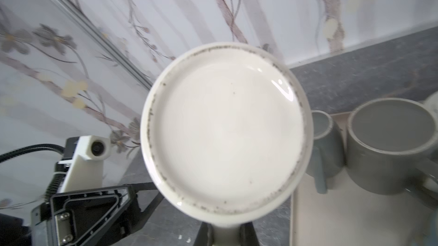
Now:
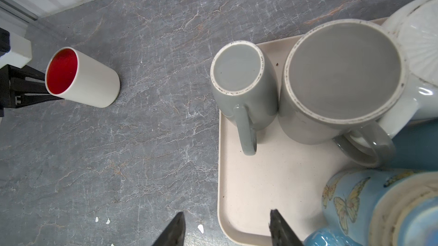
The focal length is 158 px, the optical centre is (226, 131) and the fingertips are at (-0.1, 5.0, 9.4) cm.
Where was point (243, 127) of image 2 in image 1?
[318, 165]
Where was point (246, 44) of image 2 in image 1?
[318, 112]
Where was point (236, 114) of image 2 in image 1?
[312, 154]
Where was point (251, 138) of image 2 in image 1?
[323, 179]
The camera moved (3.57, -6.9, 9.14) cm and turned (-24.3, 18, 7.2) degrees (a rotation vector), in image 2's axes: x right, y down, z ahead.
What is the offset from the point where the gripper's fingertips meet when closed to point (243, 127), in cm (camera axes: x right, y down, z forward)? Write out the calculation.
Same point in image 1: (318, 165)
Lens distortion: small, but non-square pixels can throw off triangulation
Depth by eye ~ 16.9 cm
Right of the camera = (x - centre x) * depth / focal length = (243 - 226) * 16.9 / 158 = 1.8 cm
Down from the camera = (y - centre y) * depth / focal length = (127 - 131) * 16.9 / 158 = -0.4 cm
From the fingertips = (right, down, depth) - fingertips = (1.8, -0.4, 16.9) - (-0.1, 5.0, 9.4) = (1.9, -5.4, 7.5) cm
If I closed now, would that point be between the fingertips? no
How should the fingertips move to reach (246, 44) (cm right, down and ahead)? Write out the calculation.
Same point in image 1: (318, 112)
Lens distortion: small, but non-square pixels can throw off triangulation
Depth by eye ~ 15.0 cm
Right of the camera ~ 1.8 cm
Down from the camera ~ -7.7 cm
From the fingertips = (right, down, depth) - fingertips = (1.8, -7.7, 15.0) - (-0.1, 5.0, 9.4) = (1.9, -12.7, 5.6) cm
If I closed now, would that point be between the fingertips? no
